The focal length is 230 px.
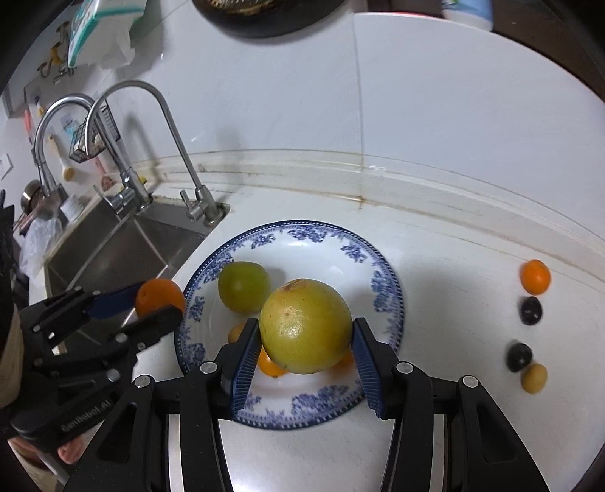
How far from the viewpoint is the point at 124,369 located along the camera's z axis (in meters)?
0.08

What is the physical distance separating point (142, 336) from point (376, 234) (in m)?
0.25

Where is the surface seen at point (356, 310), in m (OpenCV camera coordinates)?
(0.045, 0.044, 0.199)

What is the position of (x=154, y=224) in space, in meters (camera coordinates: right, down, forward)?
(-0.299, -0.070, 0.391)

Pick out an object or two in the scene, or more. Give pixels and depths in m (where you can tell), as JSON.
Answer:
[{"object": "blue-and-white plate", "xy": [386, 288], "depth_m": 0.202}, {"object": "large yellow fruit", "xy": [306, 326], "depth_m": 0.099}, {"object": "green fruit", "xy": [244, 286], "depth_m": 0.190}, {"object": "small orange fruit", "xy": [535, 276]}]

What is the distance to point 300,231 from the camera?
0.27m

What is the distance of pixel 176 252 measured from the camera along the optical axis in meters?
0.32

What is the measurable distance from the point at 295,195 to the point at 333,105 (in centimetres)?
14.5

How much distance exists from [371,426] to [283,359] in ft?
0.34

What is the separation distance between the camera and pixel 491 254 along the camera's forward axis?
0.709ft

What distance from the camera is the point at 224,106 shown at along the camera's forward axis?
0.29 metres

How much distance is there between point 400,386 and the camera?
7.0 cm

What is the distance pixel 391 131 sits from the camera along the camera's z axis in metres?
0.23

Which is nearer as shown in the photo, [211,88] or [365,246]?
[365,246]

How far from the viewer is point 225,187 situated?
1.278 feet

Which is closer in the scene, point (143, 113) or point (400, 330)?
point (400, 330)

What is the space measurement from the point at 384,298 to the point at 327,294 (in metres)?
0.11
